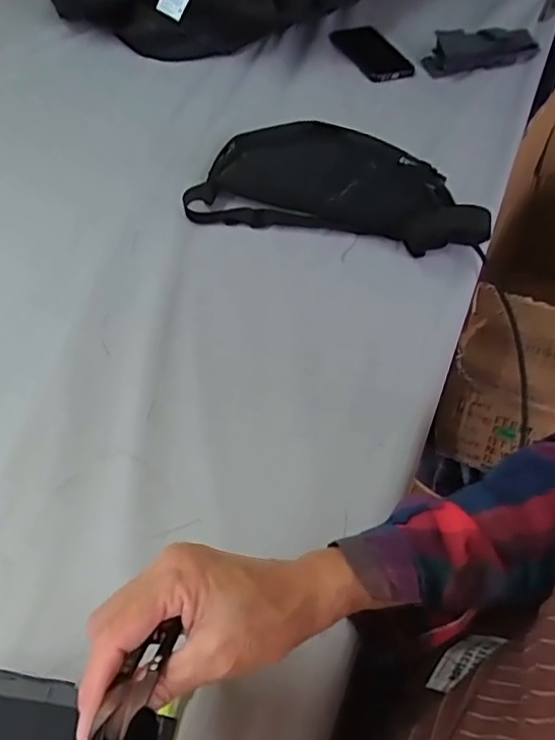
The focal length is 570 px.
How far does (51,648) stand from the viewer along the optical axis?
0.41 m

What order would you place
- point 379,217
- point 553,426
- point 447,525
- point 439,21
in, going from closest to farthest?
point 447,525 → point 379,217 → point 553,426 → point 439,21

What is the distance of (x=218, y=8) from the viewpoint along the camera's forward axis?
786mm

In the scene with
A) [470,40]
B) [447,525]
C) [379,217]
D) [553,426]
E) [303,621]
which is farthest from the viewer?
[470,40]

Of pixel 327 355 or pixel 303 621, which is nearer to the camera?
pixel 303 621

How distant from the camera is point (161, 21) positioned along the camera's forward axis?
0.83 m

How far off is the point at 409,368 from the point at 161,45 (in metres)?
0.61

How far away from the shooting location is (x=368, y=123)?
96.0cm

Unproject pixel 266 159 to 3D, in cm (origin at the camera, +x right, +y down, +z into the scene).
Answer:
(-1.2, -23.5, 63.4)

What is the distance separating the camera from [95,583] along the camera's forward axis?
436mm

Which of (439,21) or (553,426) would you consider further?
(439,21)

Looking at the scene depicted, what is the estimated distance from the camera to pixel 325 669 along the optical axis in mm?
365

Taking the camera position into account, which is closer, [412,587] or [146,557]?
[412,587]

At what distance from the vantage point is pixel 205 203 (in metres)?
0.65

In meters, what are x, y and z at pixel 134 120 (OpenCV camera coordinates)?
(-0.261, -0.456, 1.042)

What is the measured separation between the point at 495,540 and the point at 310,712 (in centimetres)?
15.8

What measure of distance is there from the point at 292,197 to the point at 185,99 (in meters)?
0.43

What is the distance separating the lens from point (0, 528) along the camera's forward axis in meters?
0.45

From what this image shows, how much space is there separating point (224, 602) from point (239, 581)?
1.2cm

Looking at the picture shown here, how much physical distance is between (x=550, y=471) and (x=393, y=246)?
331mm

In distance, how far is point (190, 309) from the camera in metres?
0.64

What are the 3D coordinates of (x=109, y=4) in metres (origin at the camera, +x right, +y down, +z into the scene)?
(-0.245, -0.532, 0.829)

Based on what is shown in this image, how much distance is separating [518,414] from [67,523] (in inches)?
25.07
